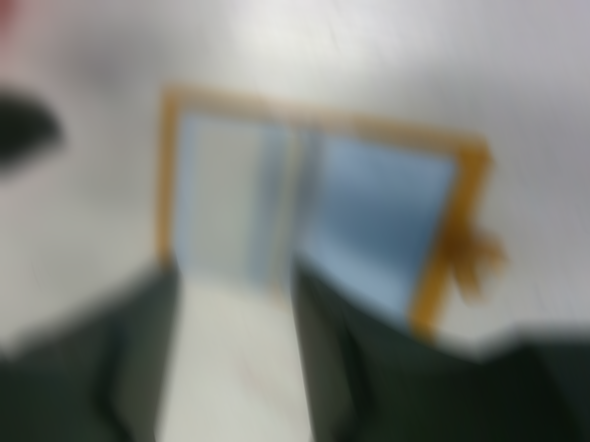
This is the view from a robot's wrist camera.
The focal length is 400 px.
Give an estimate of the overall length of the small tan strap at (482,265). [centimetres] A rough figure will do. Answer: 3
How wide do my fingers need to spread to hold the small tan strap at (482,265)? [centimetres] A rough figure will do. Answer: 2
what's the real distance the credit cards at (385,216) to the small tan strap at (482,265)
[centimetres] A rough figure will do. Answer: 5
